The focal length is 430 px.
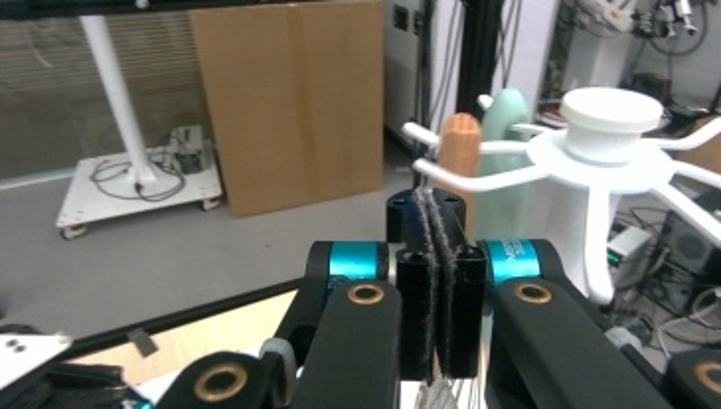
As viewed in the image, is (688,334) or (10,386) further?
(688,334)

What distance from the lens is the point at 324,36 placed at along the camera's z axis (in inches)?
66.98

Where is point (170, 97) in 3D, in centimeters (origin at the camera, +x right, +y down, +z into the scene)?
(-99.6, -56.1, 229.8)

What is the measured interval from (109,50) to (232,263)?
40.22 inches

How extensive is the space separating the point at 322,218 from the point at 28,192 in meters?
1.542

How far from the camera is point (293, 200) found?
6.646 ft

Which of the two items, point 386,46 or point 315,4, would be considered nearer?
point 315,4

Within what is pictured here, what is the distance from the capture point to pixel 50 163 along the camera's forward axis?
7.615 feet

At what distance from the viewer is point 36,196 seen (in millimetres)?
2190

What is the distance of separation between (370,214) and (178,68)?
126.0 centimetres

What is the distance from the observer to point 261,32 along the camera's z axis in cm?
161.4

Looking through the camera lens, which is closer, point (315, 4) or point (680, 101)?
point (315, 4)

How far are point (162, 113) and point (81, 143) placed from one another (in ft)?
1.500

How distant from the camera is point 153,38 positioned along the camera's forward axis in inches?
84.01

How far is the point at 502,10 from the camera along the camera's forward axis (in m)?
1.112

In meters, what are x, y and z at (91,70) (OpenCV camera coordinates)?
(-1.336, -0.669, 2.184)

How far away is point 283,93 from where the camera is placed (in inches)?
69.56
